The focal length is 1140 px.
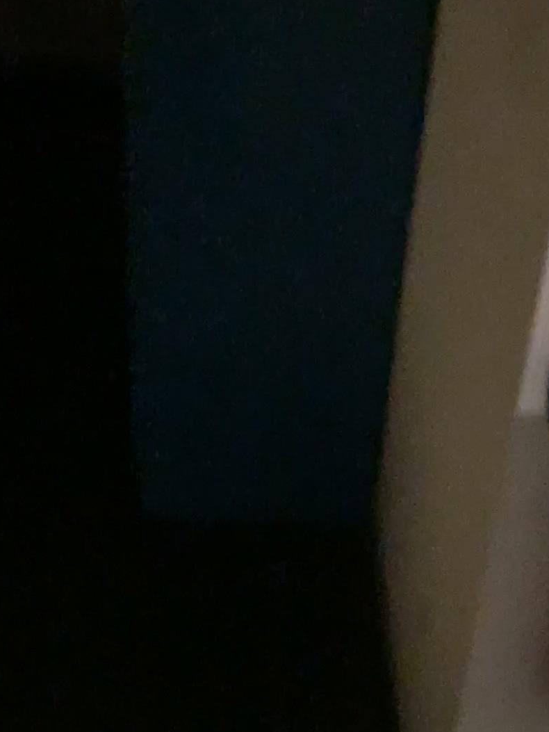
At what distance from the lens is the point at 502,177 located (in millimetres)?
1299

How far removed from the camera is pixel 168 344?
2186 mm

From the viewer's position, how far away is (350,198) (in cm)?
204

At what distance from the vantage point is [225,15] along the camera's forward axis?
74.4 inches

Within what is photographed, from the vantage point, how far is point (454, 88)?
1.67m

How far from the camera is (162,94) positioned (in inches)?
76.8

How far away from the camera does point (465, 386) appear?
1.49 meters

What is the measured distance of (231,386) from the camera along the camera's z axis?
2.23m

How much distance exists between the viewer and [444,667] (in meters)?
1.54

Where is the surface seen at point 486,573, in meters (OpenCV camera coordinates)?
(0.24, 0.24, 1.31)
